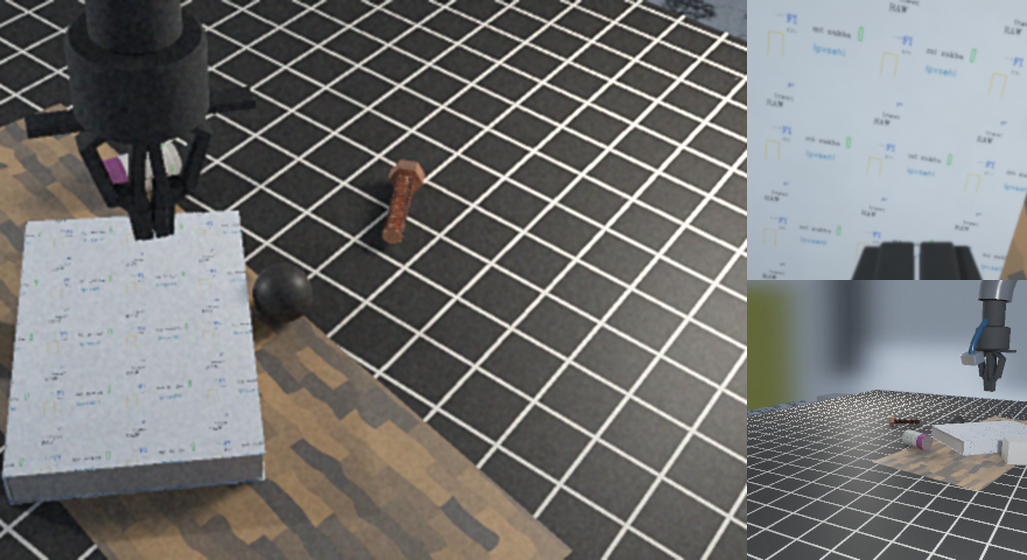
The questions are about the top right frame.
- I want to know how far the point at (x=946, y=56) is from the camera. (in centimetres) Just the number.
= 14.1
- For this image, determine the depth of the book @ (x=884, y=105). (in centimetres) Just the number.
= 15.0
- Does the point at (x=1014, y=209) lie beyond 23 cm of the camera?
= No.
